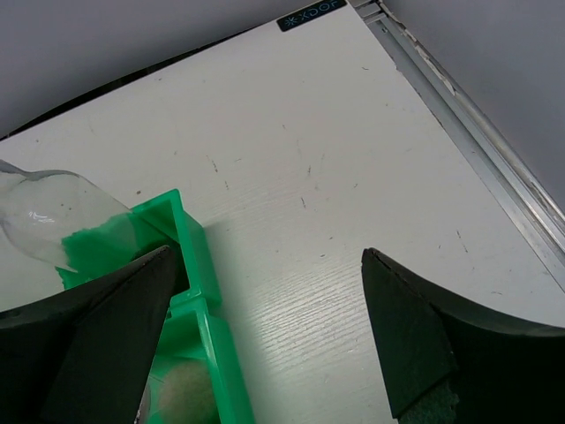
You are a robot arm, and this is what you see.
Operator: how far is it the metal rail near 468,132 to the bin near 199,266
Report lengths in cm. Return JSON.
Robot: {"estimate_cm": 36}
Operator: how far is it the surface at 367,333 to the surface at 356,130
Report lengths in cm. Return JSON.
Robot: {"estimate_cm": 24}
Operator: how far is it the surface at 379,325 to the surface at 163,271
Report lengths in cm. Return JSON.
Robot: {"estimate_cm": 8}
